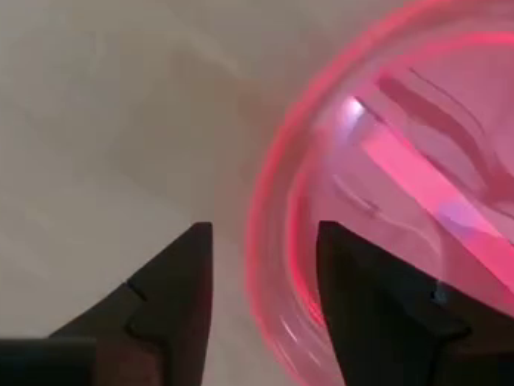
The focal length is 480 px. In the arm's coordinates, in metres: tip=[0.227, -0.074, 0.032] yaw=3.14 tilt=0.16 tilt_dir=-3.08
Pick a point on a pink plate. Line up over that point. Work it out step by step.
Pink plate: pixel (451, 187)
Spot straight below the gripper: (231, 177)
Gap right in the picture ≈ 0.070 m
Gap up in the picture ≈ -0.007 m
Picture right, in the arm's axes = (cos(yaw), sin(yaw)) = (cos(3.14), sin(3.14)) = (-1.000, 0.002)
Picture up, in the arm's axes = (-sin(yaw), cos(yaw)) = (-0.002, -1.000)
Move = gap right × picture right + gap up × picture up = 0.070 × (-1.000, 0.002) + (-0.007) × (-0.002, -1.000) = (-0.070, 0.007) m
Target = tip + move = (0.227, -0.074) + (-0.070, 0.007) = (0.157, -0.067) m
Length of the move = √((-0.070)² + 0.007²) = 0.070 m
Lined up before the move (within 0.02 m)? 0.070 ≥ 0.02, so no
